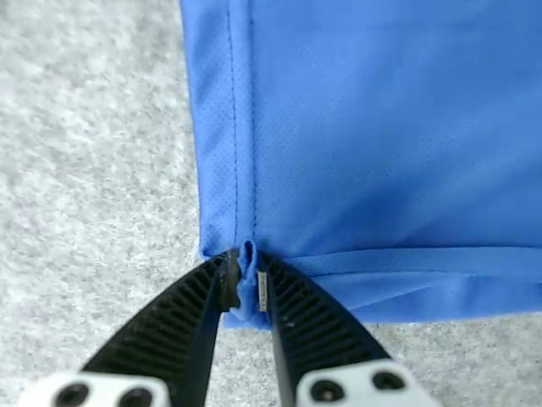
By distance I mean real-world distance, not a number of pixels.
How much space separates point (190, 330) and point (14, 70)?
98 millimetres

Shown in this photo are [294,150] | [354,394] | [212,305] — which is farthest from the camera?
[294,150]

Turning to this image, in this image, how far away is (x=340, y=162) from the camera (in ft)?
0.43

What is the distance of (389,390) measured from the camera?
72 millimetres

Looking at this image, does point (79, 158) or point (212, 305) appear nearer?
point (212, 305)

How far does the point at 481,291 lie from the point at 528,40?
0.09 metres

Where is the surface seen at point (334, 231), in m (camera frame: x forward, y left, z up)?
(0.141, -0.027, -0.012)

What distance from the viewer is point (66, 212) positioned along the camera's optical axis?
5.64 inches

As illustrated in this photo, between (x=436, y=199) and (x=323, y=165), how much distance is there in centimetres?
4.3

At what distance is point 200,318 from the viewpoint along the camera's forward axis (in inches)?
3.78

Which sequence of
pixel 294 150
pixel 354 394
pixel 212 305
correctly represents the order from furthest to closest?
pixel 294 150, pixel 212 305, pixel 354 394

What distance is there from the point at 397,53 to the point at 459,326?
0.12 m

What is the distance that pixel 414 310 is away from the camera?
0.507 ft

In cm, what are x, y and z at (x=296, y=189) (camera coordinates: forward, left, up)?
(13.4, -1.2, 0.4)

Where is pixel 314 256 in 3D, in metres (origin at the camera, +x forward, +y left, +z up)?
(0.143, -0.020, -0.021)

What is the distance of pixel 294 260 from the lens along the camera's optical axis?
0.467ft

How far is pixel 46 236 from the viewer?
0.486 ft

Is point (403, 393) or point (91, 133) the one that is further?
point (91, 133)

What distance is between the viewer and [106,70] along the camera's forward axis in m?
0.12

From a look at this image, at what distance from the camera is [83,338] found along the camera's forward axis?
0.564 feet

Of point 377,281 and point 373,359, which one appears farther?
point 377,281

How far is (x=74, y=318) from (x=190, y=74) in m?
0.12

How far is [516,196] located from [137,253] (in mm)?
142
